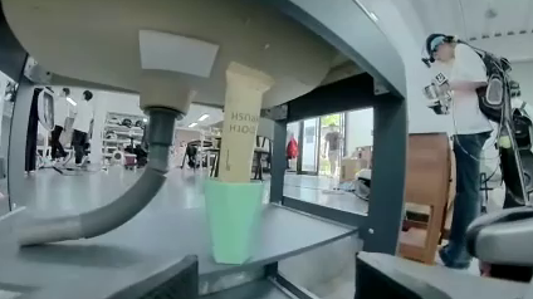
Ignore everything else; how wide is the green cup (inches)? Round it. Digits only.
2

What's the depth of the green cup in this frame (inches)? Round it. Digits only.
7

